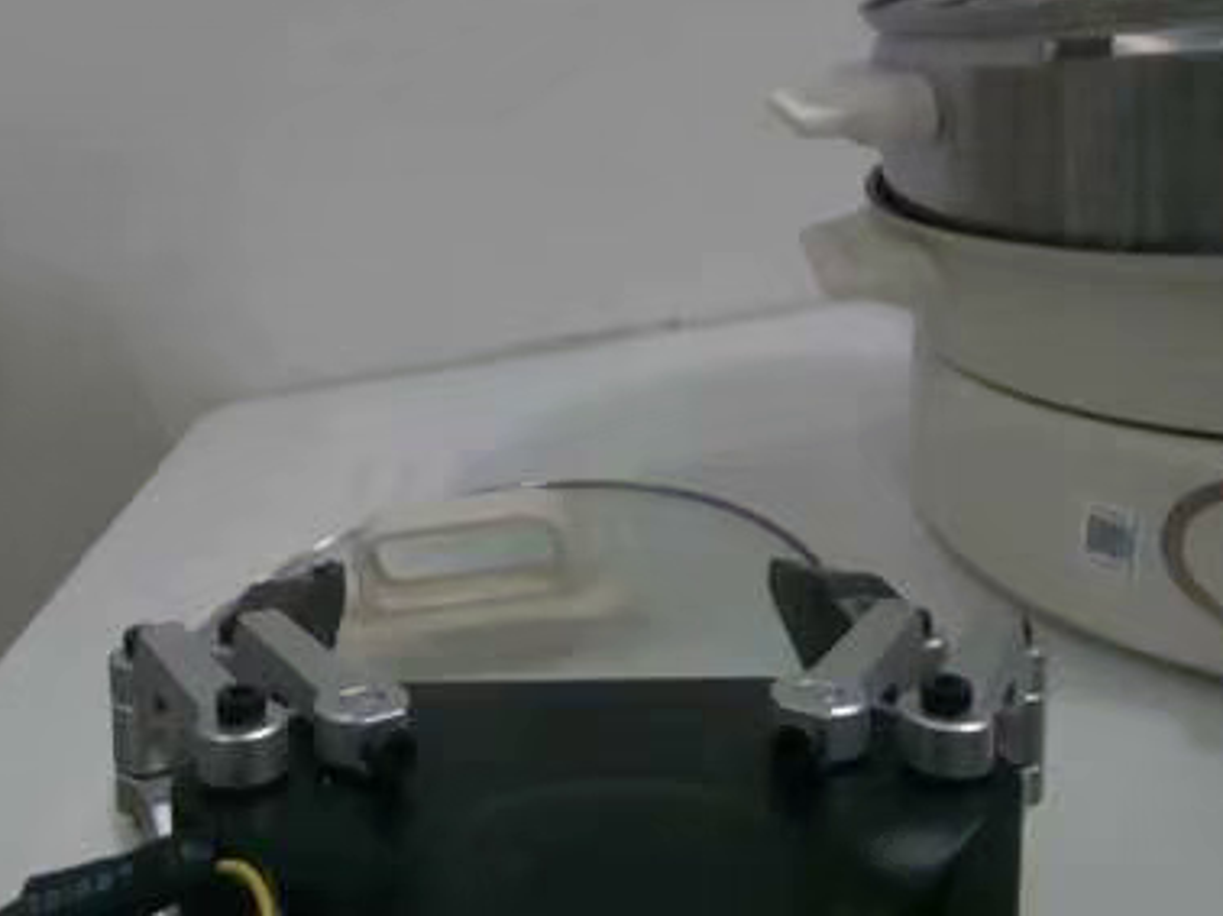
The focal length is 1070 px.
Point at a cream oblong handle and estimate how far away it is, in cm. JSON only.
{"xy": [871, 101], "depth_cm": 36.6}
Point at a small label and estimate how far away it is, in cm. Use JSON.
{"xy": [1111, 519], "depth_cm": 33.5}
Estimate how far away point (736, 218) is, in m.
0.739
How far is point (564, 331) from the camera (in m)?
0.772
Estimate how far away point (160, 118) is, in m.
0.748
